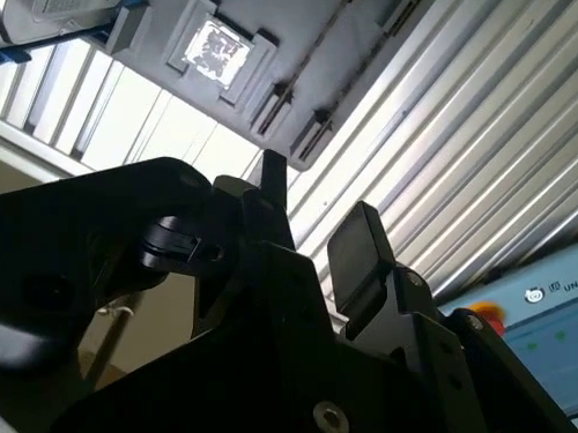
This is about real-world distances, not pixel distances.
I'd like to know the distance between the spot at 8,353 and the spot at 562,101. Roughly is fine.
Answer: roughly 39 cm
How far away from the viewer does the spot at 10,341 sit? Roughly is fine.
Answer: Roughly 6 cm from the viewpoint.
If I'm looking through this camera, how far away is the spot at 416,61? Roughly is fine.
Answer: 33 cm from the camera.
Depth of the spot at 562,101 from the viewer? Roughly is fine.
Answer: I'd estimate 34 cm.
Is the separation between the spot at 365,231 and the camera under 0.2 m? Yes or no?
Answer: Yes.
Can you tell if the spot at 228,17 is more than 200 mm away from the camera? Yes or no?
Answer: Yes.
